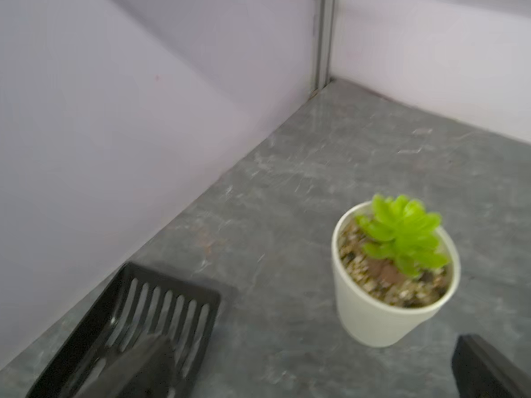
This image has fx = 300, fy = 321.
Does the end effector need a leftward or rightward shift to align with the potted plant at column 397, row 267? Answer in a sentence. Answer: The potted plant at column 397, row 267 lies to the gripper's right.
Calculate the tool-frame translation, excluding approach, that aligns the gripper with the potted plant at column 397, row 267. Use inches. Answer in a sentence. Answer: The in-plane displacement from the gripper axis to the potted plant at column 397, row 267 amounts to 2.4 in to the right and 2.1 in down.
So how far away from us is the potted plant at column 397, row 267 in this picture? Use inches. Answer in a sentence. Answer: In camera coordinates, the potted plant at column 397, row 267 has a depth of 8.0 in.
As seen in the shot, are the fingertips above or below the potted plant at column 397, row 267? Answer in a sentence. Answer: In the shot, the fingertips are below the potted plant at column 397, row 267.
